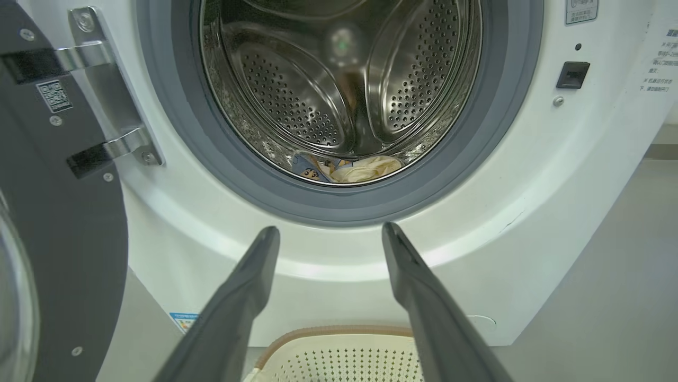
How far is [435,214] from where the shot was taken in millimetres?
288

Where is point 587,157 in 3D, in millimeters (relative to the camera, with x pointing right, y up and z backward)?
(225, 26, -225)

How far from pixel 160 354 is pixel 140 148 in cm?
41.4

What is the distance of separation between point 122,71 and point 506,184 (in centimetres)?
36.5

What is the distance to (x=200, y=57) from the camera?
26.3 cm

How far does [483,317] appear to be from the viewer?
0.371 meters

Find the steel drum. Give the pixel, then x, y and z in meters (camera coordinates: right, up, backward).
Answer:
[296, 95], at (-0.087, 0.194, -0.561)

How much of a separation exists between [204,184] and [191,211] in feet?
0.141

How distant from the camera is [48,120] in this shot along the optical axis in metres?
0.165

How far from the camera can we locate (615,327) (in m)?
0.445

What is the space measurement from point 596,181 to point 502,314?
0.229 meters

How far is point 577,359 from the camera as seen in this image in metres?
0.410

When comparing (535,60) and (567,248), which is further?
(567,248)

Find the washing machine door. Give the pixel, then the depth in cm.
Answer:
(53,212), 17.2 cm

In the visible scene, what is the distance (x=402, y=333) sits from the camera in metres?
0.353

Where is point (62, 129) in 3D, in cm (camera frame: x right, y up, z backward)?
(-19.4, 4.0, -17.4)

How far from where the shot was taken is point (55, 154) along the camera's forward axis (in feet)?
0.561

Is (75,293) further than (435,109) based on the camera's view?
No

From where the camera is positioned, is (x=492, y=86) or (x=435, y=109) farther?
(x=435, y=109)
